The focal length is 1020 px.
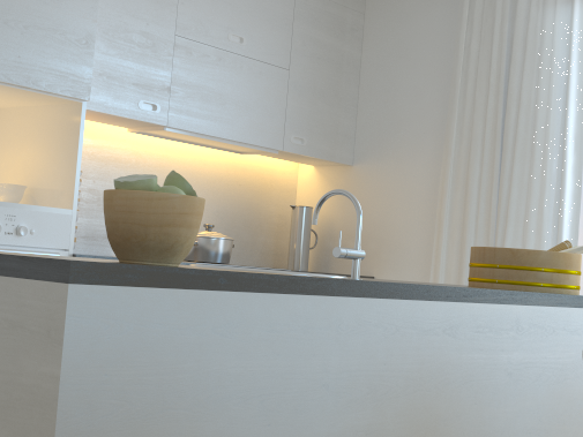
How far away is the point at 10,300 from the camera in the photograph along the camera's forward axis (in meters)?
1.81

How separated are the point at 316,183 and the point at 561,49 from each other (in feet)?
5.26

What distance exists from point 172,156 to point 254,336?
3160mm

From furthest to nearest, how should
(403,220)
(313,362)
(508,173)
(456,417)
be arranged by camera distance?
(403,220)
(508,173)
(456,417)
(313,362)

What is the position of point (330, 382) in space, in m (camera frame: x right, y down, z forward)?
(0.09, 0.36, 2.26)

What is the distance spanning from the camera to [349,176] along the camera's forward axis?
5.65m

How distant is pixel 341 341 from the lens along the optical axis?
2290 millimetres

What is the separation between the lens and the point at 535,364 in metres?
3.02

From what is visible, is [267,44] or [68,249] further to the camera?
[267,44]

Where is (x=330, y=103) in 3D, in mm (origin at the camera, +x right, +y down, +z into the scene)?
(210, -619, 5473)

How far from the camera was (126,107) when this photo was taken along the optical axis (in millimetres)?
4386

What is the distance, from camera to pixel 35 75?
3.79 metres

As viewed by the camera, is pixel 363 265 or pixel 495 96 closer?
pixel 495 96

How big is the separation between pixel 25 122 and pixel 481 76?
7.38 ft

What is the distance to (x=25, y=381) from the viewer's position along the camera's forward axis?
1.76 metres

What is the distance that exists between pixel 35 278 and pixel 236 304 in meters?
0.42

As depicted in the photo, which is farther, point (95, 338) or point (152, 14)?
point (152, 14)

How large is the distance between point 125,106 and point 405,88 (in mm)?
1723

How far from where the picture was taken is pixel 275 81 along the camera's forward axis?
5.13 m

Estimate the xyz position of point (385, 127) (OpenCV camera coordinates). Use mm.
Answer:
(506, -494, 5525)

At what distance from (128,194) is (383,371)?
2.64 ft

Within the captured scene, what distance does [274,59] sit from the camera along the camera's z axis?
5.11 metres

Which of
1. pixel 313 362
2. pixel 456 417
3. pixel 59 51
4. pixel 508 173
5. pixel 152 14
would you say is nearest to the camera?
pixel 313 362
